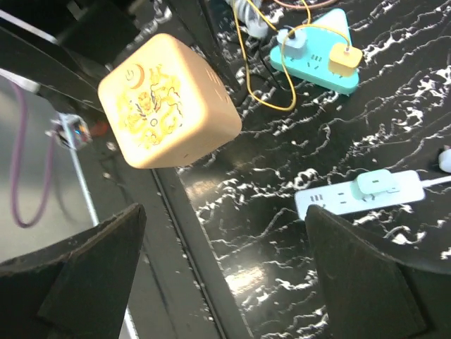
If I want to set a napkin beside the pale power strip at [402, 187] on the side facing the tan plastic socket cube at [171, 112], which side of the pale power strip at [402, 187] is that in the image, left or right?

Left.

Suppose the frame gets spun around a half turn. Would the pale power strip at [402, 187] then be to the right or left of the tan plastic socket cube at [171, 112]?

Left.

